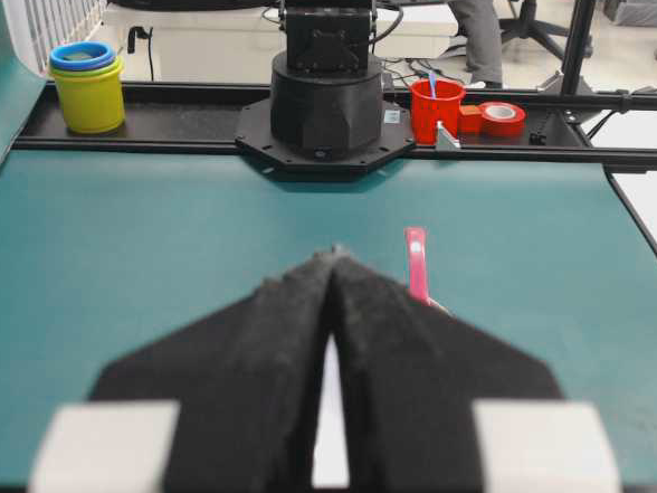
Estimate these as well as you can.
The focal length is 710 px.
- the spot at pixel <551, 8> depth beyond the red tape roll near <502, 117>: 112.4 inches
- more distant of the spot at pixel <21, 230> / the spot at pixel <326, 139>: the spot at pixel <326, 139>
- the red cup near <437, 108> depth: 30.9 inches
